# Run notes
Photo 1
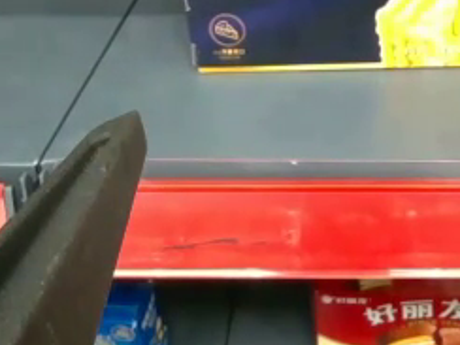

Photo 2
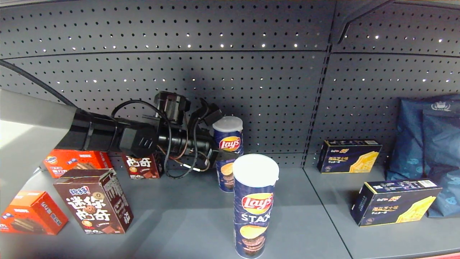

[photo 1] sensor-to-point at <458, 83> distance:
285 millimeters.
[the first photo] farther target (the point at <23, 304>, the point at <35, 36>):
The point at <35, 36>.
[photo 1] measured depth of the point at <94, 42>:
351 millimeters.
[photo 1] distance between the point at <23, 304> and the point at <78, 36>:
292 millimeters.
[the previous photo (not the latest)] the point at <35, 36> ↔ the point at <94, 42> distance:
35 millimeters.
